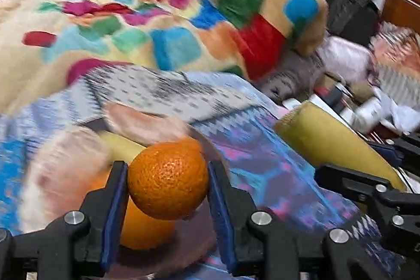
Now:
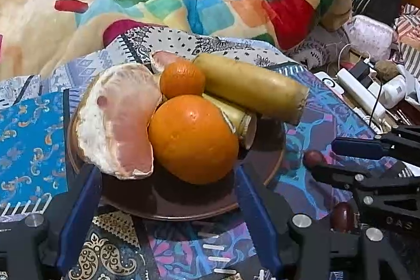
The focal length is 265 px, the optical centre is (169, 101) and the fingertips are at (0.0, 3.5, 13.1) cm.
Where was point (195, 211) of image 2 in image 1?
[140, 273]
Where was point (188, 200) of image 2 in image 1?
[133, 264]
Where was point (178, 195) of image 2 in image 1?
[124, 260]
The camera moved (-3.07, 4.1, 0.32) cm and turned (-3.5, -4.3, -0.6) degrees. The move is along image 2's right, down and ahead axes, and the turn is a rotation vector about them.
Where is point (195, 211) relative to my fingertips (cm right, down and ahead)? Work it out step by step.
In image 1: (140, 273)
Lens distortion: too large to triangulate
Depth by eye ≈ 16.7 cm
Right of the camera ≈ 1.8 cm
Down from the camera ≈ 7.4 cm
Offset = (right, down, depth) − fingertips = (1.8, 7.4, 16.7) − (0.0, 3.5, 13.1) = (1.8, 3.9, 3.6) cm
Between the fingers? no
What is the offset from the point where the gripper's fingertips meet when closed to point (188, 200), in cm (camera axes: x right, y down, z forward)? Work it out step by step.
In image 1: (133, 264)
Lens distortion: too large to triangulate
Depth by eye ≈ 18.2 cm
Right of the camera ≈ 1.4 cm
Down from the camera ≈ 7.1 cm
Offset = (right, down, depth) − fingertips = (1.4, 7.1, 18.2) − (0.0, 3.5, 13.1) = (1.4, 3.6, 5.1) cm
Between the fingers? no
